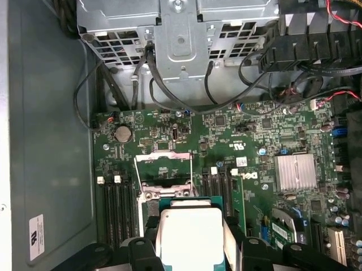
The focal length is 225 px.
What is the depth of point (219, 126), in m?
0.28
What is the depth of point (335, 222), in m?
0.27
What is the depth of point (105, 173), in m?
0.28
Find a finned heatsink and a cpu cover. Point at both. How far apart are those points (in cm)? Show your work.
Finned heatsink: pixel (295, 171), depth: about 26.9 cm
Cpu cover: pixel (164, 155), depth: about 28.1 cm
Gap across the image: about 15.9 cm
Depth gap = 28.1 - 26.9 = 1.2 cm
Distance = sqrt(gap across the image^2 + depth gap^2) = sqrt(15.9^2 + 1.2^2) = 15.9 cm
